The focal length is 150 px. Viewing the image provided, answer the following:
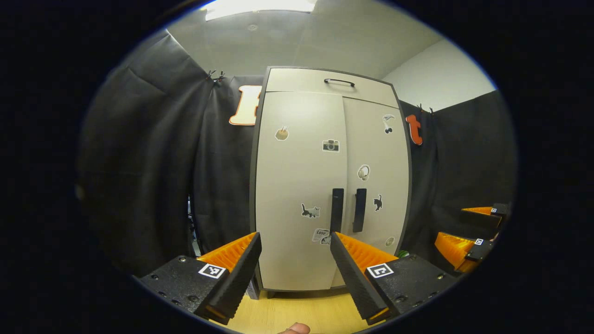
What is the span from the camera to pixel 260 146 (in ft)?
1.27

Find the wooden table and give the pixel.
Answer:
(297, 310)

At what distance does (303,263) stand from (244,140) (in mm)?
683

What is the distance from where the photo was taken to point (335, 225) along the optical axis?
354mm

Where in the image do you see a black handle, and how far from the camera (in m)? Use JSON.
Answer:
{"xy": [339, 81], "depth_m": 0.431}

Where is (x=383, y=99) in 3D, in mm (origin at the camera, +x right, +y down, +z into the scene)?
(329, -297, 432)

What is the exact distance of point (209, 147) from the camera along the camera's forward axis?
70.4cm

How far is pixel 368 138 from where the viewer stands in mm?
415

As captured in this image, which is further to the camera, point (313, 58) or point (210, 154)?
point (313, 58)

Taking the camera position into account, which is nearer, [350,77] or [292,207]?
[292,207]

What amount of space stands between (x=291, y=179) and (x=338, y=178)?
126 mm

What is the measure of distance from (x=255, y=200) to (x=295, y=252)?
8.23 inches

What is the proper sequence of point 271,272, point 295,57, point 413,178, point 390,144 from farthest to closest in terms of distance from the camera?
point 295,57 → point 413,178 → point 390,144 → point 271,272

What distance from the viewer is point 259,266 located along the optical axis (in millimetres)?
358

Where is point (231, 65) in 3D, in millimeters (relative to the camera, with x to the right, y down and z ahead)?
(-935, -1693, 1476)

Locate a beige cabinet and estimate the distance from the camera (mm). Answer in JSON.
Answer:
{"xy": [301, 185], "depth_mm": 381}

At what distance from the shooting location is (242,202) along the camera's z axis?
73.3cm

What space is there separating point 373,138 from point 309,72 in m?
0.35

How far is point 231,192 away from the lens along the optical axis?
72.6 centimetres

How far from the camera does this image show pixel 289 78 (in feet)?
1.40
